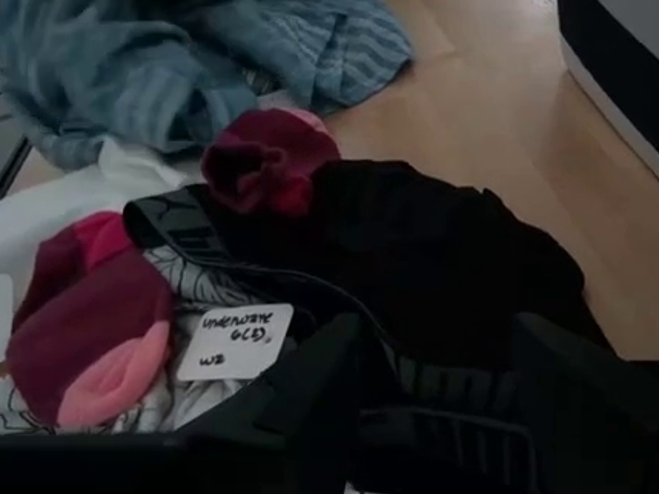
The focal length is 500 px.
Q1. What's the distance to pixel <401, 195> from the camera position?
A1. 24.6 centimetres, roughly.

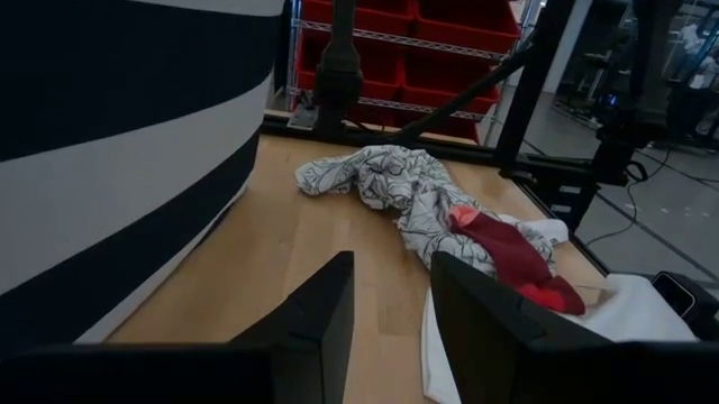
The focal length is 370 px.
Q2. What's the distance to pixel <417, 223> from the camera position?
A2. 40.8 centimetres, roughly.

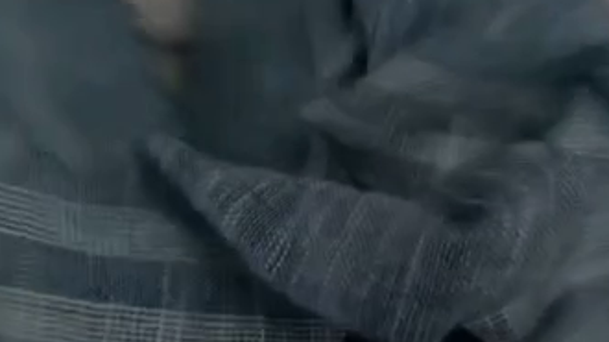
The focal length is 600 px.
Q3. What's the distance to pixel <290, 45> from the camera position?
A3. 18.0 centimetres, roughly.

